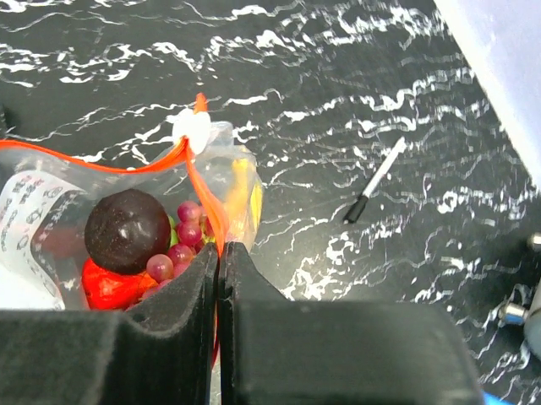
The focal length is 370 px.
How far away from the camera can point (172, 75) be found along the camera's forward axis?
0.461 metres

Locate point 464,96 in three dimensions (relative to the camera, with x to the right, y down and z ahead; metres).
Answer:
(0.312, -0.172, 0.618)

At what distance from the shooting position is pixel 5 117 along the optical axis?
1.248ft

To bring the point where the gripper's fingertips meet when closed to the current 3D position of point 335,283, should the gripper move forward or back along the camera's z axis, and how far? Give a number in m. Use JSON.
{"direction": "forward", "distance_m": 0.298}

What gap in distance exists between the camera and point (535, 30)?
57.8cm

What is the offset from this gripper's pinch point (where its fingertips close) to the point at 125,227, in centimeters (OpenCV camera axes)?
(-7.6, -0.2, 8.9)

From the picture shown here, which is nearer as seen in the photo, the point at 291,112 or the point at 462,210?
the point at 291,112

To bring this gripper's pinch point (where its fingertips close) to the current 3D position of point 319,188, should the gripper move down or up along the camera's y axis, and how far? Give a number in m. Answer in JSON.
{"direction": "up", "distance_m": 0.036}

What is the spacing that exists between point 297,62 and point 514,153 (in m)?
0.380

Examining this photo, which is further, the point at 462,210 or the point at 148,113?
the point at 462,210

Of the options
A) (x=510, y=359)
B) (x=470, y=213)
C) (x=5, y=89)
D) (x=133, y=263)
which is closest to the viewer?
(x=133, y=263)

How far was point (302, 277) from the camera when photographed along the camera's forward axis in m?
0.435

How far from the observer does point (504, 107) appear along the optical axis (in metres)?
0.632

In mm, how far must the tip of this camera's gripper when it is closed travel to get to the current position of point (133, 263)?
120

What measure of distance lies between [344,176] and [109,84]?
31.9 centimetres

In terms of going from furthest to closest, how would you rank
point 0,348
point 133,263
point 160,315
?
point 133,263 → point 160,315 → point 0,348

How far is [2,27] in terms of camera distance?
16.13 inches

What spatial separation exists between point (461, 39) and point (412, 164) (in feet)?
0.940

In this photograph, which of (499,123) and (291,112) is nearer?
(291,112)

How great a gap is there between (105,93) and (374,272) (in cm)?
39.5

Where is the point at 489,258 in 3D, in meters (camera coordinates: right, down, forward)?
(0.303, 0.079, 0.532)

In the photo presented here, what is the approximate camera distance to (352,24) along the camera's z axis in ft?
1.932

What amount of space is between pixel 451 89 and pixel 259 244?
425 mm

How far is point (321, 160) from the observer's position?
493 millimetres

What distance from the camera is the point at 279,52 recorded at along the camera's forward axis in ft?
1.725

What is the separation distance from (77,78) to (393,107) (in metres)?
0.436

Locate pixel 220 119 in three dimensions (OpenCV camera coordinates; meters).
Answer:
(-0.065, -0.106, 0.463)
